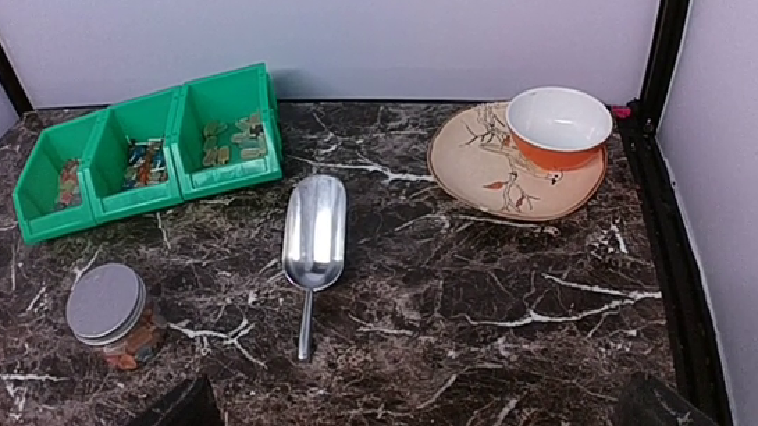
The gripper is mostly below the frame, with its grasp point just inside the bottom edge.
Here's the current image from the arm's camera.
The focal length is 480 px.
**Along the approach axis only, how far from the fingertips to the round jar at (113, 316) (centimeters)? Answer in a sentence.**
The axial distance from the jaws to the round jar at (113, 316) is 18.9 cm.

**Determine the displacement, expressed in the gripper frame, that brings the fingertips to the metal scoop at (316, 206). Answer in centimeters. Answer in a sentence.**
Move the gripper 9.5 cm to the left, 13.5 cm down and 31.3 cm forward.

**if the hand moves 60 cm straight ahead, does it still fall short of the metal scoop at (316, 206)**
No.

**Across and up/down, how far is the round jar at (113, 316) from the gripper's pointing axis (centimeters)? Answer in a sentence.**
It's 26.5 cm to the left and 17.9 cm down in the gripper's frame.

